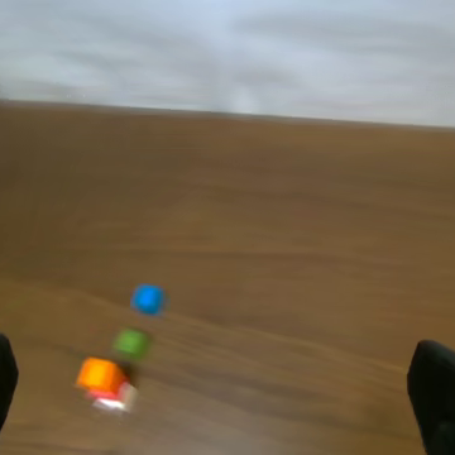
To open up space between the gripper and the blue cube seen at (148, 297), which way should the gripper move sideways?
right
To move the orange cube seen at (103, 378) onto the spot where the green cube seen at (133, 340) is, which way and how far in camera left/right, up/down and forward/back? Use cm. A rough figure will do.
right: 2 / up: 2 / forward: 7
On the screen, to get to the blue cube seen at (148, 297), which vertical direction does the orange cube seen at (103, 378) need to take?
up
